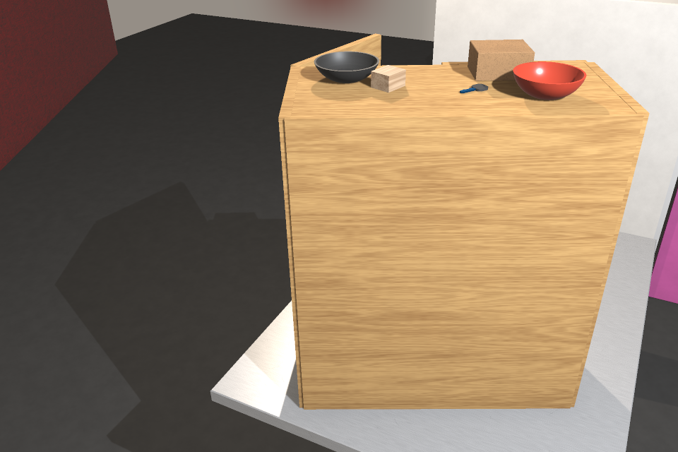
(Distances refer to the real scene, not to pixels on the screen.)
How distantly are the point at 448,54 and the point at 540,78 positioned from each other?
104.8cm

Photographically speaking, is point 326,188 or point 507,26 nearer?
point 326,188

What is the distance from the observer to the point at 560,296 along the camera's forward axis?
101.1 centimetres

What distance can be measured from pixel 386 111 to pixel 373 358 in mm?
442

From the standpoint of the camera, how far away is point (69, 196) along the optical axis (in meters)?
3.577

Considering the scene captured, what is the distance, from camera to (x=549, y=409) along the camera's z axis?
1146mm

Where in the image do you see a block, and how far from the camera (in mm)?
(388, 78), 925 mm

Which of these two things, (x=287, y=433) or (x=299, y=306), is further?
(x=287, y=433)

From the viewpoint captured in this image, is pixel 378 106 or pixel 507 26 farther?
pixel 507 26

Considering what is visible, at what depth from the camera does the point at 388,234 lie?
95.3cm

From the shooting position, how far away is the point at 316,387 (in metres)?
1.126

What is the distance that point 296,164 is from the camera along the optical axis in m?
0.893

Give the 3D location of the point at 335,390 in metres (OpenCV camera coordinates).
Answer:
(-0.006, 0.294, 1.129)

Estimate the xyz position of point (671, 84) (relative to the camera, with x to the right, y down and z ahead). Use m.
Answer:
(0.896, -0.381, 1.699)

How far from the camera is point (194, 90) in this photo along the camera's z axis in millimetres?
5045

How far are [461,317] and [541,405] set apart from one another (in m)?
0.262

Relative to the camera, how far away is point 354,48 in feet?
3.796

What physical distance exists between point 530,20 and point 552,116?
106.1 cm
